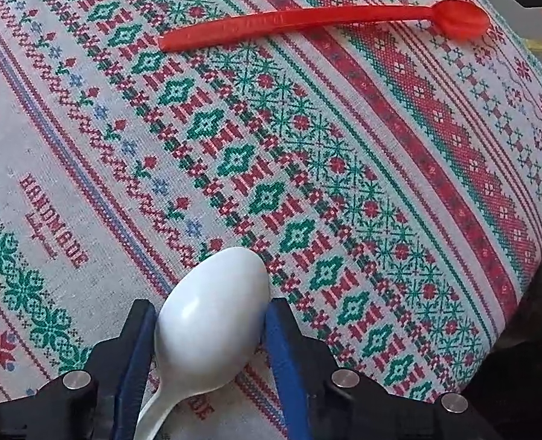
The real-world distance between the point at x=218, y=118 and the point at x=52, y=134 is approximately 65 millimetres.
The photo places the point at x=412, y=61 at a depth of 165 millimetres.
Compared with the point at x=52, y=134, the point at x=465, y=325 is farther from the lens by 29 millimetres.
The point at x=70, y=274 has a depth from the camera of 117 millimetres.
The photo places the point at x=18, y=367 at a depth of 107 millimetres.
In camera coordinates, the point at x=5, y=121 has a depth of 117 millimetres.
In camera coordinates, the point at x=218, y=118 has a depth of 137 millimetres.
